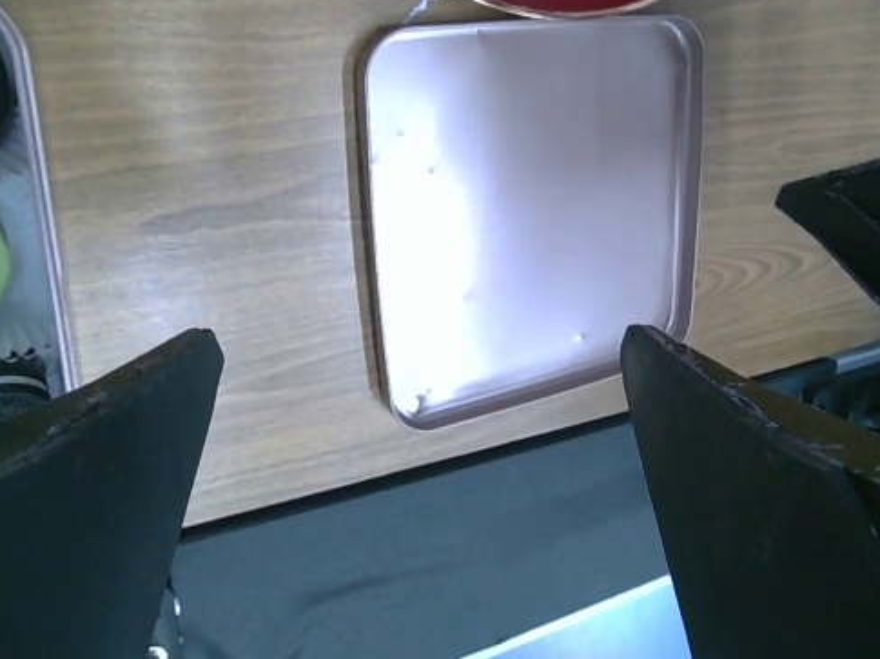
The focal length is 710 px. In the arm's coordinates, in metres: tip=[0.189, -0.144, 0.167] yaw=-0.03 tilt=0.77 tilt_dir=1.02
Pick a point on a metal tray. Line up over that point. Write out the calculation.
Metal tray: pixel (534, 153)
Spot straight below the gripper: (252, 222)
Error right in the image ≈ 0.135 m
Error up in the image ≈ 0.021 m
Image right, in the arm's axes = (cos(yaw), sin(yaw)) = (cos(-0.03), sin(-0.03)) = (1.000, -0.030)
Image up, in the arm's axes = (-sin(yaw), cos(yaw)) = (0.030, 1.000)
Move = error right × image right + error up × image up = 0.135 × (1.000, -0.030) + 0.021 × (0.030, 1.000) = (0.136, 0.017) m
New position = tip + move = (0.189, -0.144) + (0.136, 0.017) = (0.325, -0.127) m
Length of the move = √(0.136² + 0.017²) = 0.137 m
Lined up before moving (within 0.02 m)? 0.137 ≥ 0.02, so no
